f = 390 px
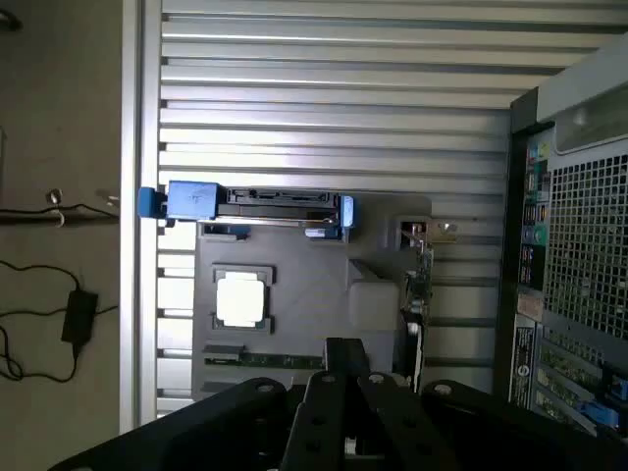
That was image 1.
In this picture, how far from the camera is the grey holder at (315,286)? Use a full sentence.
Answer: Relative to the camera, the grey holder at (315,286) sits at a depth of 35.9 centimeters.
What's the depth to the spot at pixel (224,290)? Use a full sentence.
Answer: The spot at pixel (224,290) lies at roughly 34.7 centimeters from the camera.
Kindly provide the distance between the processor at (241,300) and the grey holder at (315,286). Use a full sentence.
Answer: Measured in 3D, the distance from the processor at (241,300) to the grey holder at (315,286) is 6.8 centimeters.
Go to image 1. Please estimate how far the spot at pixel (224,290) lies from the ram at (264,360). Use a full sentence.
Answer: The distance separating the spot at pixel (224,290) and the ram at (264,360) is roughly 7.5 centimeters.
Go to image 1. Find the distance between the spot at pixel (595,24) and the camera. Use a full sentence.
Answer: The camera sees the spot at pixel (595,24) at a depth of 34.9 centimeters.
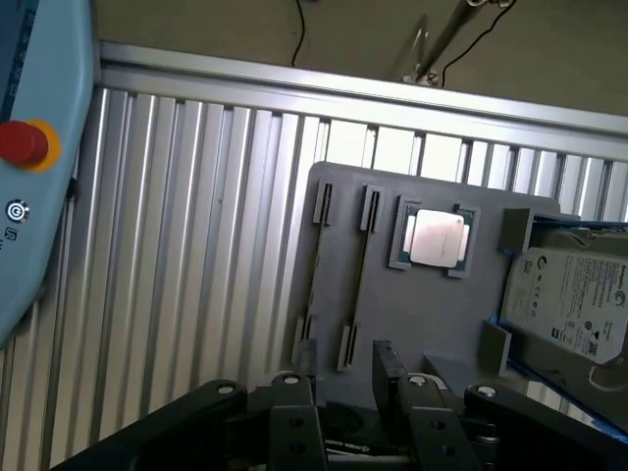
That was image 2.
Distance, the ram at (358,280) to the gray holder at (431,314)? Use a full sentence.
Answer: The gray holder at (431,314) lies at a distance from the ram at (358,280) of about 6.7 centimeters.
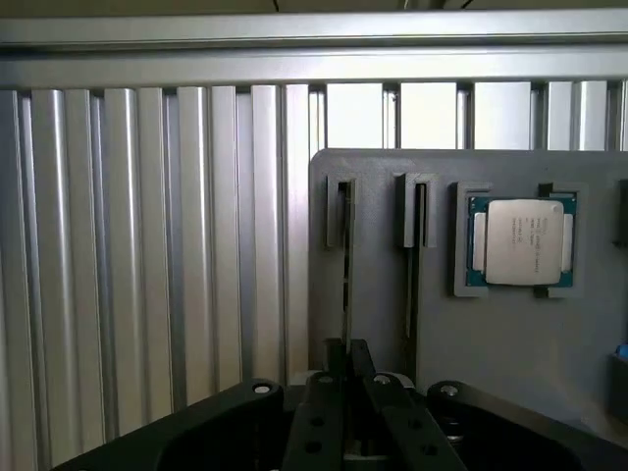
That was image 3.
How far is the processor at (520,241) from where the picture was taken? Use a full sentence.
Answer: Looking through the camera, the processor at (520,241) is about 18.7 centimeters away.
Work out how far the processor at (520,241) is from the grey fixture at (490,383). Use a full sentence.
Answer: The actual distance between the processor at (520,241) and the grey fixture at (490,383) is close to 7.8 centimeters.
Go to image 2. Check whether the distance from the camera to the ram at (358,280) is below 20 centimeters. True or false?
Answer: False.
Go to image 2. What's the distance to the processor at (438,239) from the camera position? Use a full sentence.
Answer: The processor at (438,239) is at a depth of 30.1 centimeters.
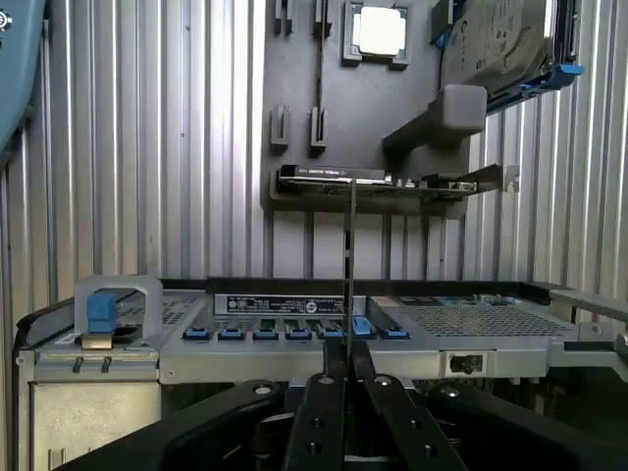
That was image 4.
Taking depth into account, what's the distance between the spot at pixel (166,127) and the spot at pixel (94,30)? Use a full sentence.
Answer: The direct distance between the spot at pixel (166,127) and the spot at pixel (94,30) works out to 10.8 centimeters.
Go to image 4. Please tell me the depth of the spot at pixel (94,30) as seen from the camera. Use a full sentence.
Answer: The spot at pixel (94,30) has a depth from the camera of 34.9 centimeters.
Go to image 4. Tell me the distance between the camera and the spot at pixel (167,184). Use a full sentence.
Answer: The photo places the spot at pixel (167,184) at a depth of 36.2 centimeters.
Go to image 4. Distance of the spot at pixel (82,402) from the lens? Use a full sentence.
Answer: The photo places the spot at pixel (82,402) at a depth of 20.6 centimeters.
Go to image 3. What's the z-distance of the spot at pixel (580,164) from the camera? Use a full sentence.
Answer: The camera sees the spot at pixel (580,164) at a depth of 19.8 centimeters.
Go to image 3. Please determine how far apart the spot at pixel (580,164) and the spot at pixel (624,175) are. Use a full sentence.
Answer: Taking depth into account, the spot at pixel (580,164) and the spot at pixel (624,175) are 2.3 centimeters apart.
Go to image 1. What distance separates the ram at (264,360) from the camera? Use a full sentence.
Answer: The depth at the ram at (264,360) is 35.9 centimeters.
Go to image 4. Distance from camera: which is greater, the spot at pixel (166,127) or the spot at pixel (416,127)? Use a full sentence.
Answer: Measured from the camera, the farther of the spot at pixel (166,127) and the spot at pixel (416,127) is the spot at pixel (166,127).
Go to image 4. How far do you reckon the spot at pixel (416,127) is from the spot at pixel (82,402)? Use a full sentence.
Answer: The spot at pixel (416,127) and the spot at pixel (82,402) sit about 27.6 centimeters from each other.
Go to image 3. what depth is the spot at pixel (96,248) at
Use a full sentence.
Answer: The spot at pixel (96,248) has a depth from the camera of 21.3 centimeters.
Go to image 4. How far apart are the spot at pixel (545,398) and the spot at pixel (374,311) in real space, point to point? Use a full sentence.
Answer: In the real scene, the spot at pixel (545,398) and the spot at pixel (374,311) are separated by 21.3 centimeters, point to point.
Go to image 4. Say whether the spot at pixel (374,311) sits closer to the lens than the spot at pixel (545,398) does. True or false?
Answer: True.
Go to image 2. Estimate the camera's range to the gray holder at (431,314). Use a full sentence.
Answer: Measured from the camera, the gray holder at (431,314) is 31.7 centimeters away.
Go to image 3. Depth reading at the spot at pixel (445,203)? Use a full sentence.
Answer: From the look of it, the spot at pixel (445,203) is 19.9 centimeters from the camera.
